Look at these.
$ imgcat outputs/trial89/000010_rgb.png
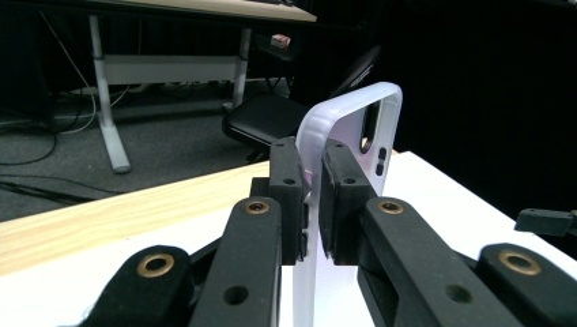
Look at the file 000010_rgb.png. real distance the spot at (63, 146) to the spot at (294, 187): 1700 mm
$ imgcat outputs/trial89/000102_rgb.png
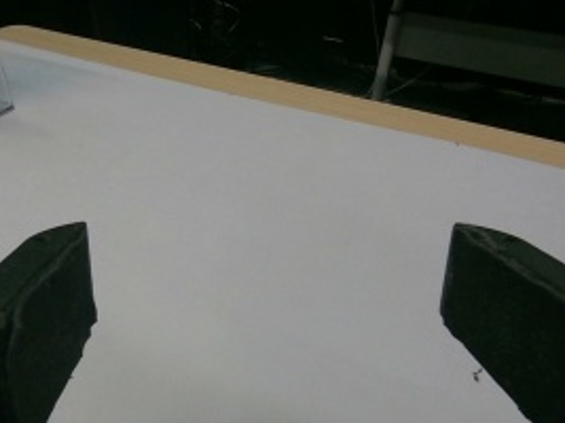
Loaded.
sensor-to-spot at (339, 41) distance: 1885 mm
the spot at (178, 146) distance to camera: 351 mm
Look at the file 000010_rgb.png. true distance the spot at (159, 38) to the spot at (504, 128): 1695 mm
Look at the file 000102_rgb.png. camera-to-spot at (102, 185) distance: 307 mm
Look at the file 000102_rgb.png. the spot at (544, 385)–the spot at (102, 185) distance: 287 mm
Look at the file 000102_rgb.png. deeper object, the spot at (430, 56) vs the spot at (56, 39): the spot at (430, 56)
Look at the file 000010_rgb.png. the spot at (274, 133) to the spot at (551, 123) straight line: 857 mm
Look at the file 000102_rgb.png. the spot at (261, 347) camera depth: 218 mm
